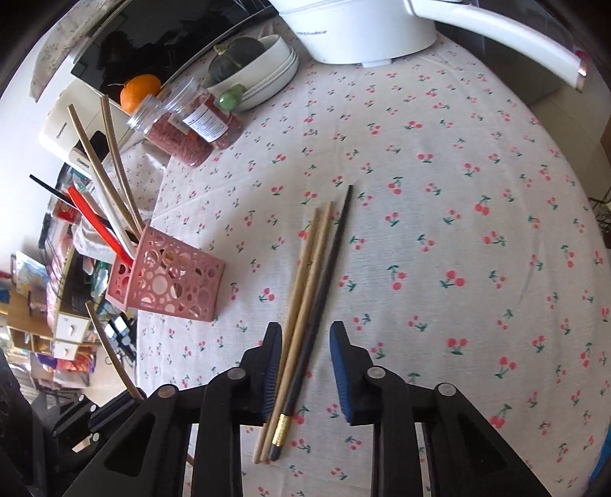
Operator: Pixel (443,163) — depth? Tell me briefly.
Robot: The distance from the camera to pixel (443,163) is 0.162 metres.
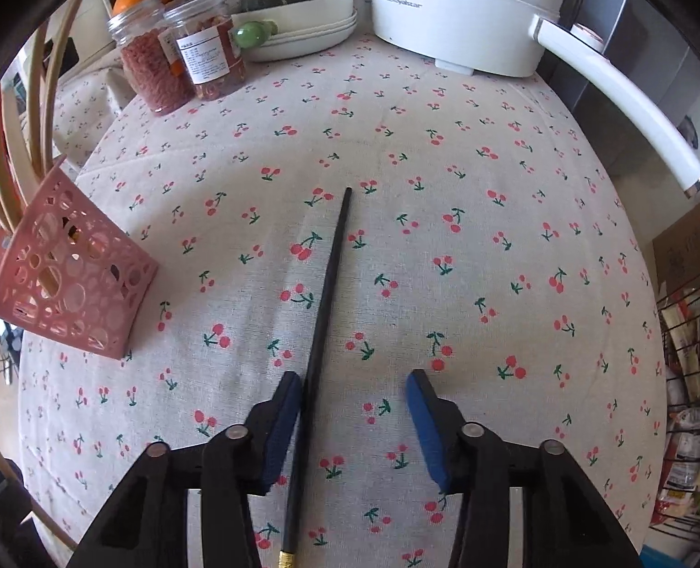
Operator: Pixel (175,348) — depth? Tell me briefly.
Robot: The distance from the camera to pixel (175,348) is 0.130 metres.
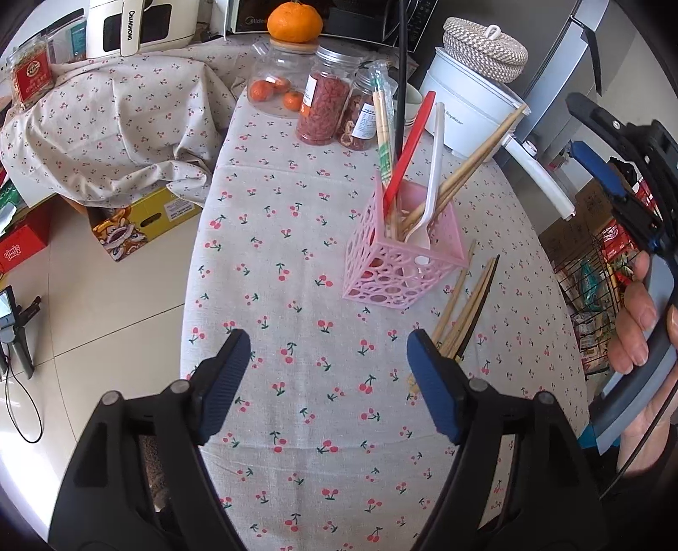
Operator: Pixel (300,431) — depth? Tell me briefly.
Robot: The distance from the camera to pixel (300,431) is 0.180 metres.
